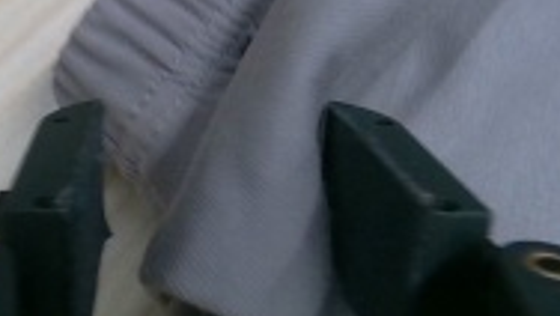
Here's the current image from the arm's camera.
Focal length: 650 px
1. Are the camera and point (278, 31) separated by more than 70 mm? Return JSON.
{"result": true}
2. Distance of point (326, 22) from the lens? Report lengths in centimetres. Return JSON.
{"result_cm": 10.9}
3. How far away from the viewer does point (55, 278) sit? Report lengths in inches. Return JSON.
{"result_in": 2.8}
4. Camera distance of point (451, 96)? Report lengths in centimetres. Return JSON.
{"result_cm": 15.2}
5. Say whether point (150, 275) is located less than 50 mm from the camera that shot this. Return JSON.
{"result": false}
